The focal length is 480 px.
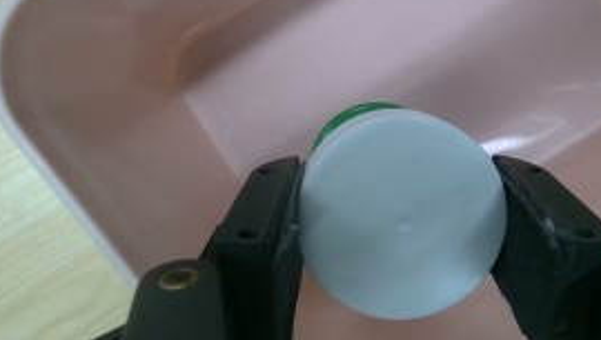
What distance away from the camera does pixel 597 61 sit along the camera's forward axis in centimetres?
23.2

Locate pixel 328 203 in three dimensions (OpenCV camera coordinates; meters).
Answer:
(0.006, 0.006, 0.093)

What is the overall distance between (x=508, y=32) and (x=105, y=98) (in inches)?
7.26

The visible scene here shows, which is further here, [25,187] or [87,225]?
[25,187]

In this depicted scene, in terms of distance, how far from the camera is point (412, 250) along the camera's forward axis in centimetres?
9.2

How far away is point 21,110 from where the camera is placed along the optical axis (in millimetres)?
117

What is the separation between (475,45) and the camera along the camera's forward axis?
231mm

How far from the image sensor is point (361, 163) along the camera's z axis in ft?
0.299

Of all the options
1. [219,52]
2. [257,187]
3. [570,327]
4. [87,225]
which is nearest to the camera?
[570,327]

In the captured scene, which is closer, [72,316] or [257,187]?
[257,187]

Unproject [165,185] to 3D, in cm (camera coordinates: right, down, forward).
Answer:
(-4.5, 0.5, 16.8)

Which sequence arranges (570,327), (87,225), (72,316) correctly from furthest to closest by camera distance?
(72,316) → (87,225) → (570,327)

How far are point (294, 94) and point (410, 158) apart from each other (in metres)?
0.153

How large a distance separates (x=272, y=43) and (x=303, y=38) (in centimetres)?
1.5

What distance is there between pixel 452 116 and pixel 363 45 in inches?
2.27

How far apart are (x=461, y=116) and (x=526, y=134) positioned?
36mm

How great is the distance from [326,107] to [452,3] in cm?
8.0

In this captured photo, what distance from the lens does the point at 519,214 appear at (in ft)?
0.276

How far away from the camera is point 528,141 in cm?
24.1

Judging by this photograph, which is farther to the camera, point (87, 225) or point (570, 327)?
point (87, 225)

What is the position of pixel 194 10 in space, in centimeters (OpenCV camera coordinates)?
(-4.8, -7.3, 22.5)

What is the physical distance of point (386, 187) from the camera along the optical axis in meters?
0.091

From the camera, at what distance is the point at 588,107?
0.778ft
